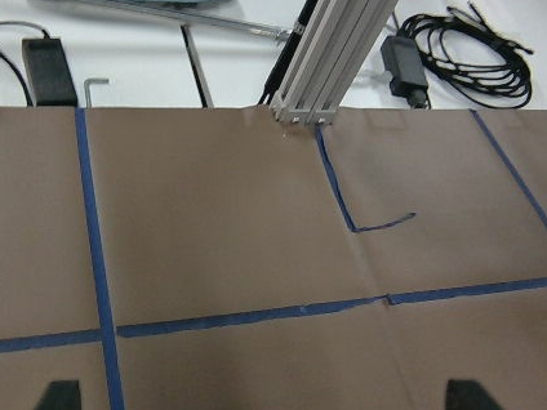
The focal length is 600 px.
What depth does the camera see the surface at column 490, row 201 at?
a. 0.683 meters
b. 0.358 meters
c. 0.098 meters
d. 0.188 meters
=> a
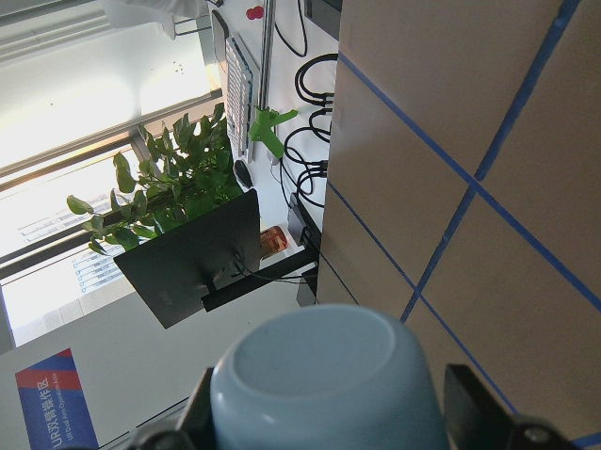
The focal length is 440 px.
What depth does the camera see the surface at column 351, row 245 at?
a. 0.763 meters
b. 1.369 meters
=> a
